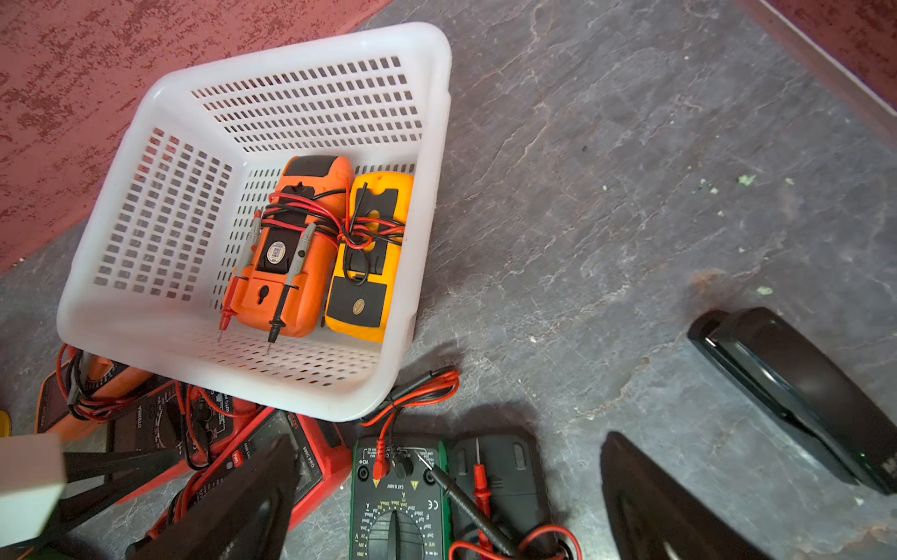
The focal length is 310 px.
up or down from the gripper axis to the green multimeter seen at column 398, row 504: Down.
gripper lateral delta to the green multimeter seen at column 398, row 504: Left by 3.5 centimeters.
